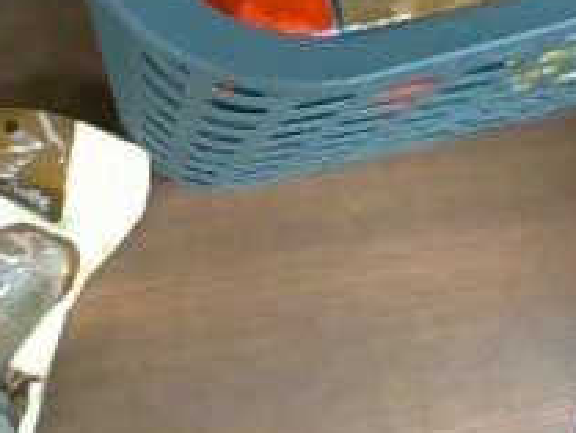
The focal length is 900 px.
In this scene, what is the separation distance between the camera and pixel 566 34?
0.925 ft

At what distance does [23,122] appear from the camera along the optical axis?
0.458 meters

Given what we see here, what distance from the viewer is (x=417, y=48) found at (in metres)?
0.259

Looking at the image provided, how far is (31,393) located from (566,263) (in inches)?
12.64

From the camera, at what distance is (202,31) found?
246 millimetres

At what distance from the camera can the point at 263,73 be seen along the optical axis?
0.812 ft

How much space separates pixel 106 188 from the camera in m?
0.469

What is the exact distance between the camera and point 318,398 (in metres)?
0.510

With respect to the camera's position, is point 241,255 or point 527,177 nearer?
point 241,255

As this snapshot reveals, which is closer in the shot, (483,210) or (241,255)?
(241,255)

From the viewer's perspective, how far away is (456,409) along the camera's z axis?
20.76 inches

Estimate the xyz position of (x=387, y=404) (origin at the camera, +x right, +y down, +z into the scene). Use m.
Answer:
(0.051, 0.101, 0.518)

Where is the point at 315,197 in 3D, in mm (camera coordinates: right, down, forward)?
(14, -12, 541)

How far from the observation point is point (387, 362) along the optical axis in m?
0.525

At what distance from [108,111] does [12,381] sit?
6.66 inches

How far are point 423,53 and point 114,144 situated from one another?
0.796ft

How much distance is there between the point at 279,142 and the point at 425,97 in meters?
0.066

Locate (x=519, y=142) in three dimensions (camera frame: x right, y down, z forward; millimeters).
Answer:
(141, -48, 584)

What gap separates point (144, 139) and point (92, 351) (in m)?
0.121

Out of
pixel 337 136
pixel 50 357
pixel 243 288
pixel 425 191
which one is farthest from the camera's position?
pixel 425 191

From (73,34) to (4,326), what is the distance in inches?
7.47

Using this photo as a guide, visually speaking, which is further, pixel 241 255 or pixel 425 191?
pixel 425 191

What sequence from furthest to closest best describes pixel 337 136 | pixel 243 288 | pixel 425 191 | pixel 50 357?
pixel 425 191 → pixel 243 288 → pixel 50 357 → pixel 337 136
